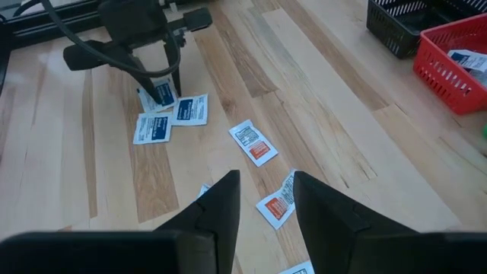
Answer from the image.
Operator: in the photo, does the black bin at x=386, y=18 have to go down or up to get to the red-printed packet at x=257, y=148?
Robot: Down.
Operator: Is the red-printed packet positioned on the right or on the left of the black bin at x=386, y=18, as seen in the image?
Robot: Left.
